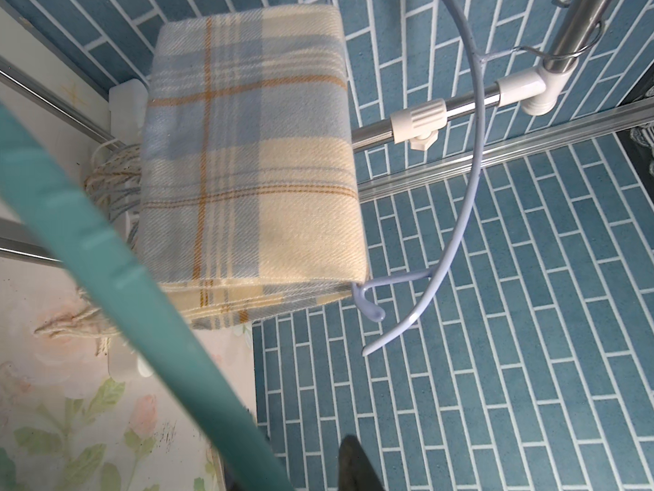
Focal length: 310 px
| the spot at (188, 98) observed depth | 30 centimeters |
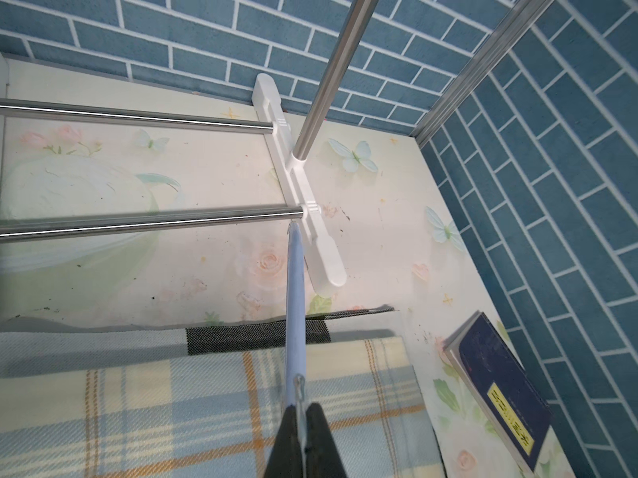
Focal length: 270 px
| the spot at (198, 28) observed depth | 42 centimeters |
